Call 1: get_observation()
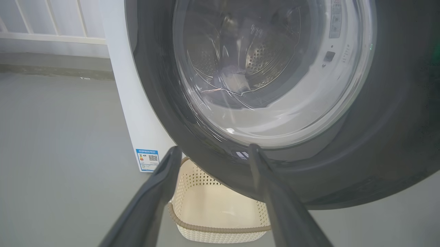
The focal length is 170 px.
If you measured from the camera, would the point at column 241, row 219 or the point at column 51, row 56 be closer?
When the point at column 241, row 219 and the point at column 51, row 56 are compared by distance to the camera, the closer is the point at column 241, row 219.

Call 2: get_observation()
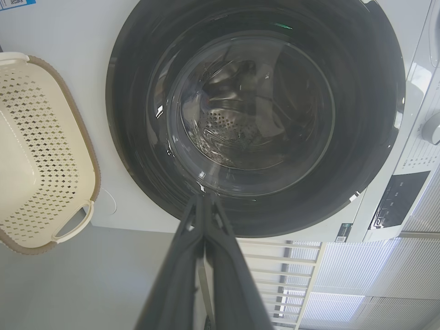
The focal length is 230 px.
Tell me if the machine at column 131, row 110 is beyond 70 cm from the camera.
No

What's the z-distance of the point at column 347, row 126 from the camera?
The point at column 347, row 126 lies at roughly 34.4 cm from the camera.

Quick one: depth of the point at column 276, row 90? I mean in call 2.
The camera is separated from the point at column 276, row 90 by 36.7 cm.

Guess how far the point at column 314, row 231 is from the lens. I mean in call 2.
The point at column 314, row 231 sits 50.4 cm from the camera.

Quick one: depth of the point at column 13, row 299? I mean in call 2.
The depth at the point at column 13, row 299 is 38.7 cm.

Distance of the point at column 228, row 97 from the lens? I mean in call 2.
As far as I can tell, the point at column 228, row 97 is 38.8 cm from the camera.

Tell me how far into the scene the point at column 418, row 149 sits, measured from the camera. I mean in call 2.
Relative to the camera, the point at column 418, row 149 sits at a depth of 37.2 cm.

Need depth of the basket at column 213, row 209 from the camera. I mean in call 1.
Along the camera's viewing axis, the basket at column 213, row 209 is 50.4 cm out.

